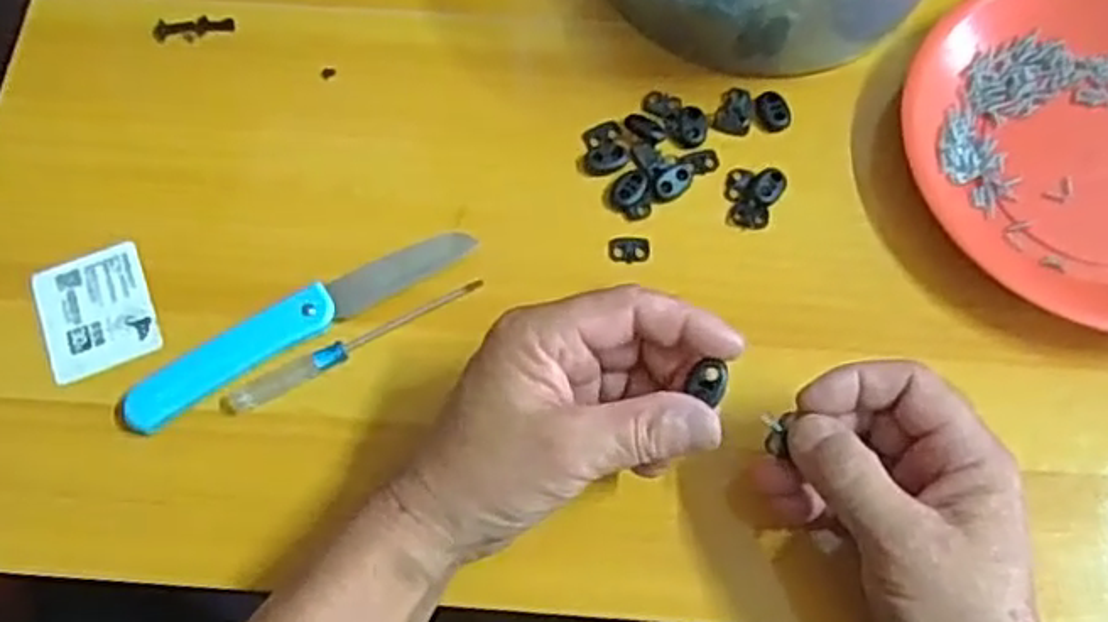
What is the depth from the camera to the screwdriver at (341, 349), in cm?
44.6
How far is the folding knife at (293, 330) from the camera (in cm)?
44.7
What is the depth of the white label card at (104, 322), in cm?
45.8
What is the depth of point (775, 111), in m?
0.490
